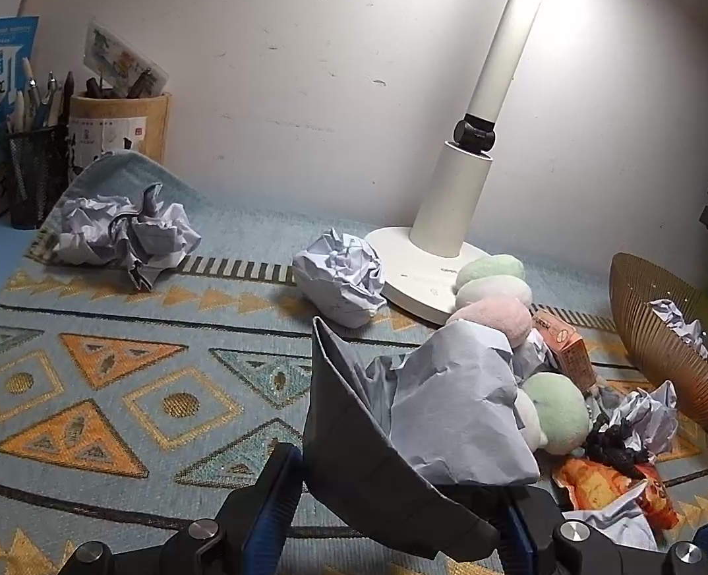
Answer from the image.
Input: From the viewpoint of this shot, is pixel 559,93 under 15 cm away?
Output: no
Input: How far is pixel 345,135 from where the picture was taken? Report lengths in cm. Just the number.
Output: 38
Input: Pixel 503,523 is how far from the camera? Report lengths in cm. Just the number.
Output: 8
